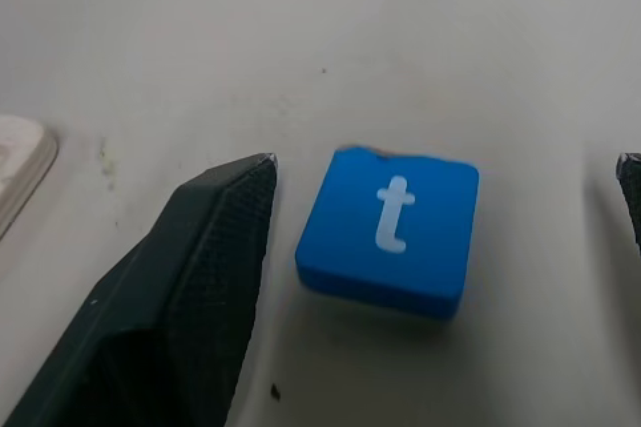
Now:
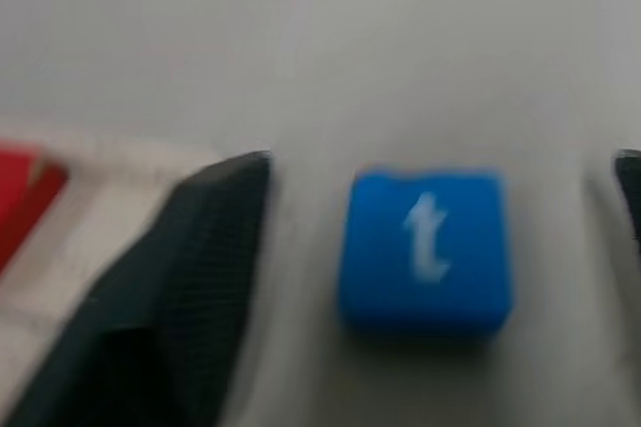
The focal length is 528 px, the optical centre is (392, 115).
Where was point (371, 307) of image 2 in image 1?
moved
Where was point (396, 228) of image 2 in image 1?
moved
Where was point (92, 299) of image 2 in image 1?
on the gripper
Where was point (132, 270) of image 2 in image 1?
on the gripper
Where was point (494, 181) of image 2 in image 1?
moved
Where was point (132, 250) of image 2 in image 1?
on the gripper
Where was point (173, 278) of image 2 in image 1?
on the gripper
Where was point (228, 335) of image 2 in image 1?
on the gripper
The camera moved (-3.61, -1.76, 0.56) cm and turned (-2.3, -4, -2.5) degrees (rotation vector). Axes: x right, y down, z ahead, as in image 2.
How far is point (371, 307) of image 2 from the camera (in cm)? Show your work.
Same point in image 1: it moved, so can't triangulate
Depth by eye ≈ 8.6 cm
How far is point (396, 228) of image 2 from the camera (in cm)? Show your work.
Same point in image 1: it moved, so can't triangulate
Depth by eye ≈ 9.5 cm
